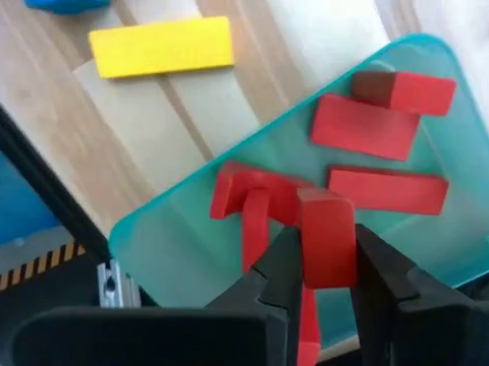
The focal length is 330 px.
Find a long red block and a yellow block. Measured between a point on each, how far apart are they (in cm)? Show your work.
Long red block: at (384, 189), depth: about 20.8 cm
Yellow block: at (186, 45), depth: about 17.8 cm
Offset in the image plane: about 13.9 cm
Depth offset = 20.8 - 17.8 = 3.0 cm
Total distance = sqrt(offset in the image plane^2 + depth offset^2) = sqrt(13.9^2 + 3.0^2) = 14.2 cm
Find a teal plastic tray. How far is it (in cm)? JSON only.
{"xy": [175, 248], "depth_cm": 22.7}
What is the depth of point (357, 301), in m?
0.090
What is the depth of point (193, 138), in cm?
21.2
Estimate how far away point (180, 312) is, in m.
0.036
